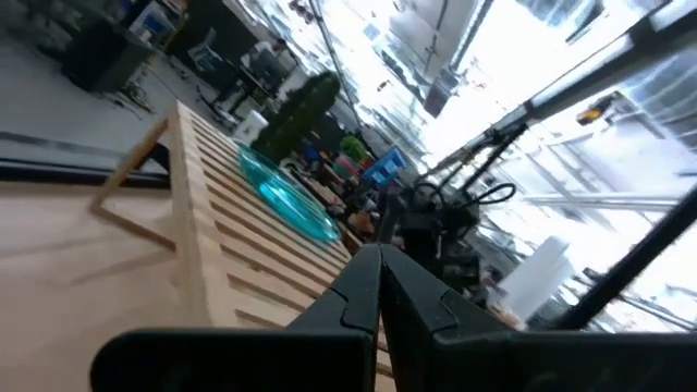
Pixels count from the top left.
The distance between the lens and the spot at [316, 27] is 4.84 m.
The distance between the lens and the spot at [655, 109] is 2.06 m.
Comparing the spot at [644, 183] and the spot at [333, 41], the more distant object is the spot at [333, 41].
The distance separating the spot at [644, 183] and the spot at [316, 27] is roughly 4.19 m.
